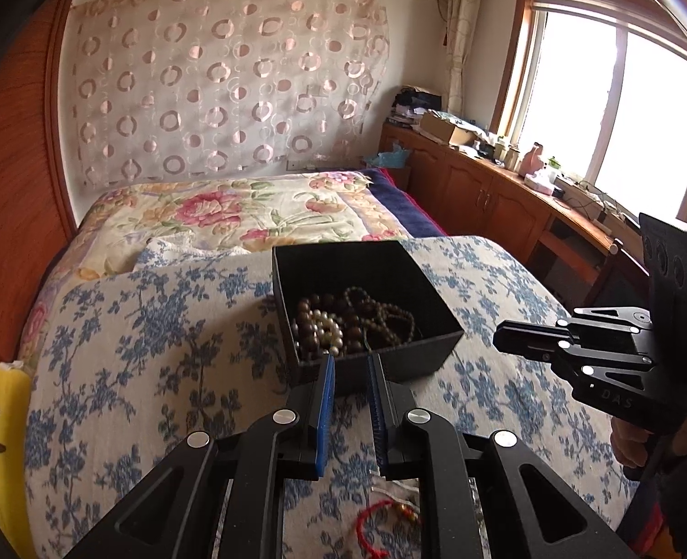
**Question:** Depth estimate for point (x=367, y=224), please. Reply in plain English.
**Answer:** I'd estimate 40.7 in.

**Question:** Would you say point (x=284, y=473) lies more than 4 in from where the camera is?
**Answer:** no

**Question:** what depth is point (x=173, y=217) at
Reply in plain English.
**Answer:** Looks like 36.3 in.

**Question:** At what distance from the camera does point (x=330, y=66) appear? Reply in plain English.
**Answer:** Depth: 61.9 in.

**Question:** Report the depth value at point (x=182, y=215). Reply in plain English.
**Answer:** About 36.8 in from the camera.

**Question:** Estimate the distance from the camera to point (x=237, y=292). Reply in plain English.
**Answer:** It's about 10.9 in away.

